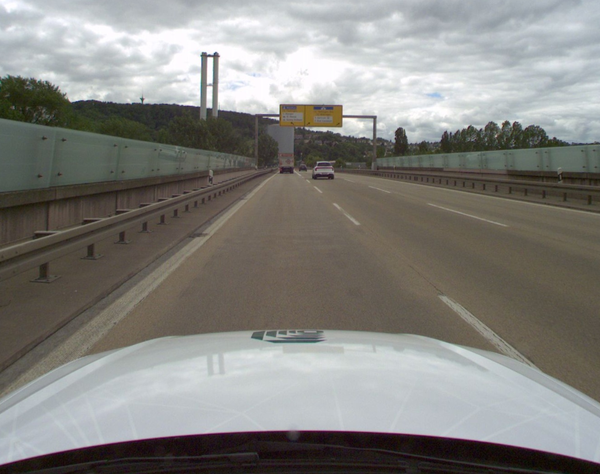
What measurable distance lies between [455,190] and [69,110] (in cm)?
5314

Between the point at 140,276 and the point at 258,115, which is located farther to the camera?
the point at 258,115

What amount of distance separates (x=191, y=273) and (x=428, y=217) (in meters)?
8.27

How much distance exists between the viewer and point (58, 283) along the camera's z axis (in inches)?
214

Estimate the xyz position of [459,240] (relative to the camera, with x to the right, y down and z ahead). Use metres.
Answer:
(3.12, 0.03, 9.01)

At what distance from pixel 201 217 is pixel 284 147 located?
209 ft

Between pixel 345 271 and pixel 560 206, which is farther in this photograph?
pixel 560 206

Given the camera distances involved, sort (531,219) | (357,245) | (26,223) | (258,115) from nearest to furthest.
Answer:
(26,223) < (357,245) < (531,219) < (258,115)

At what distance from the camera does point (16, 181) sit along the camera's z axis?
636 centimetres

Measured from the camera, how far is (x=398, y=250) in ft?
26.3

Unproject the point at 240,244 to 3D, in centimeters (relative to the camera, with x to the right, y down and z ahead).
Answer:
(-116, 13, 858)

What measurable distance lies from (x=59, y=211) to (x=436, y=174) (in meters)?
29.7

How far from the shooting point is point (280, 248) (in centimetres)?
826

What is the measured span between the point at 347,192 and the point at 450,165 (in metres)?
10.7

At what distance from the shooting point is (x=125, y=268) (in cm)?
631

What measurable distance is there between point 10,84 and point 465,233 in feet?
188

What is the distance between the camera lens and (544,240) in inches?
354

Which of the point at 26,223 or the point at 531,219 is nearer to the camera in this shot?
the point at 26,223

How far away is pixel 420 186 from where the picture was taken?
28.1m

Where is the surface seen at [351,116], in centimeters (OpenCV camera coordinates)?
(643, -1518, 5506)

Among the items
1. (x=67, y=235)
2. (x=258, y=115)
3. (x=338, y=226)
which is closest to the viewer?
(x=67, y=235)

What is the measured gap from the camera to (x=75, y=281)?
5.50 metres

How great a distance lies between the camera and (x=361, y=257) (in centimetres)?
742
